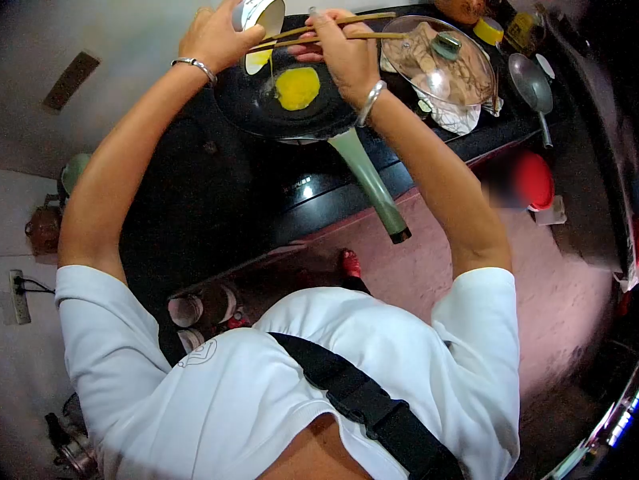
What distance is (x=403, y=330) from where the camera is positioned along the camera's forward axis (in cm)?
20.4

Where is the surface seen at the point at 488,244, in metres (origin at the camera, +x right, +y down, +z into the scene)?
(0.181, 0.006, 0.216)

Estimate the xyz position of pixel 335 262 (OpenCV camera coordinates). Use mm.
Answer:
(85, 116, 1287)

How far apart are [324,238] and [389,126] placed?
41.25 inches

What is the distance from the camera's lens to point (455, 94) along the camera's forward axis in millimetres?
462

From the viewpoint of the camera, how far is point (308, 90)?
456 millimetres

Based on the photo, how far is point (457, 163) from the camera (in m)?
0.210

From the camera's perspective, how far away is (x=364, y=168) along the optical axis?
35.4 cm

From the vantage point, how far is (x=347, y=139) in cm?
36.2

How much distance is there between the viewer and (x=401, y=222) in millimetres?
336

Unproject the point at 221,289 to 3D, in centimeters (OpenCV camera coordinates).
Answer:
(-42.0, 21.6, 98.4)

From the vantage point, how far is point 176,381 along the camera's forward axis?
0.156m

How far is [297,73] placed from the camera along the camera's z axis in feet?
1.477
